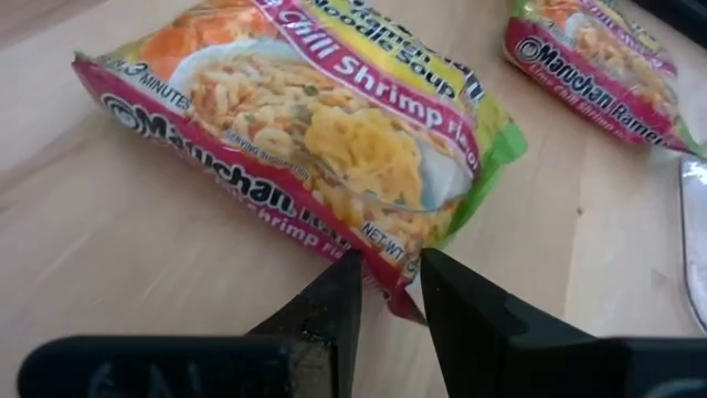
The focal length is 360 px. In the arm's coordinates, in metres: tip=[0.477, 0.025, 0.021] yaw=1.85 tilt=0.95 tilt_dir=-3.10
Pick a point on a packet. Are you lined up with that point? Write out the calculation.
Packet: at (347, 128)
Going straight down, the gripper lands at: (389, 262)
Offset right in the picture ≈ -0.020 m
Offset up in the picture ≈ 0.033 m
Picture right, in the arm's axes = (cos(yaw), sin(yaw)) = (cos(1.85), sin(1.85)) = (-0.276, 0.961)
Picture up, in the arm's axes = (-sin(yaw), cos(yaw)) = (-0.961, -0.276)
Move = offset right * picture right + offset up * picture up = -0.020 * (-0.276, 0.961) + 0.033 * (-0.961, -0.276) = (-0.026, -0.028) m
New position = tip + move = (0.477, 0.025) + (-0.026, -0.028) = (0.451, -0.003) m
Length of the move = sqrt((-0.026)^2 + (-0.028)^2) = 0.038 m
Lined up (within 0.02 m)? 0.038 >= 0.02, so no
